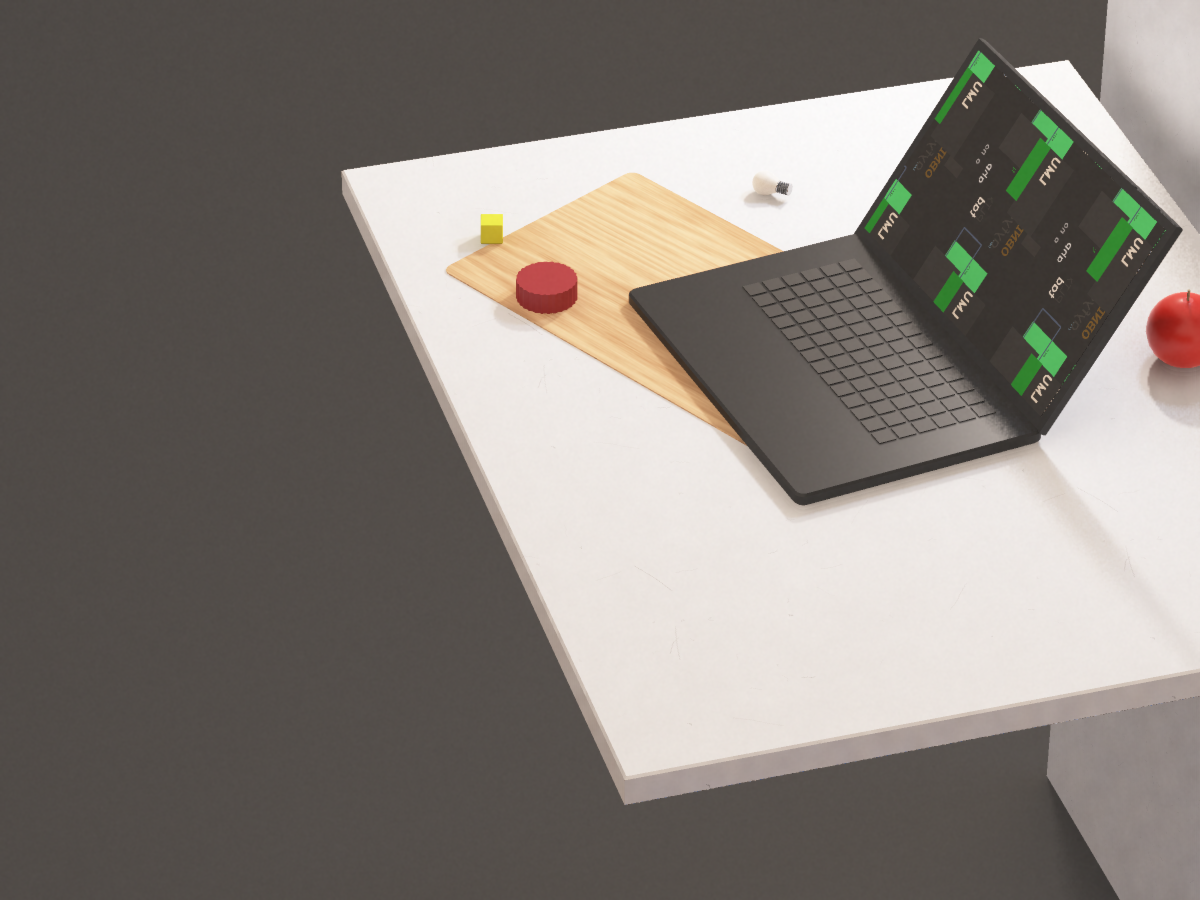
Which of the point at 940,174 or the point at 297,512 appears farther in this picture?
the point at 297,512

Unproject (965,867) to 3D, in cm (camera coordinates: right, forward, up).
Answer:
(38.9, 460.1, -44.4)

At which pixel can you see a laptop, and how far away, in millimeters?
[926, 300], 3799 millimeters

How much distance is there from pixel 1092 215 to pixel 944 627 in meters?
0.43

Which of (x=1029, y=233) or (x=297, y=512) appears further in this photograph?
(x=297, y=512)

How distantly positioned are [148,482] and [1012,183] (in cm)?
169.9

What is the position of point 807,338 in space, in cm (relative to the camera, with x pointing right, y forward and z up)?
(18.0, 375.7, 9.7)

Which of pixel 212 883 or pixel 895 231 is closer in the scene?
pixel 895 231

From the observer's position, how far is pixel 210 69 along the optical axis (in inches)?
234.68

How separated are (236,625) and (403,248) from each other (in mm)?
1134

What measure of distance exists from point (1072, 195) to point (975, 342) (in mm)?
154

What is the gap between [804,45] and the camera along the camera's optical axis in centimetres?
601.6

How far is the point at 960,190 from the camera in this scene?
12.474ft

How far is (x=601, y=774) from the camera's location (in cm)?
472.6

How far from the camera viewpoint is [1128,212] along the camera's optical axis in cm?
363.1

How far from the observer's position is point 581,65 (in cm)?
597.1

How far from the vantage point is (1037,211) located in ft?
12.20

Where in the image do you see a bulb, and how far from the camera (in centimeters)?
(770, 184), 396.0 centimeters

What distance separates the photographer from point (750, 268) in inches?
151.56
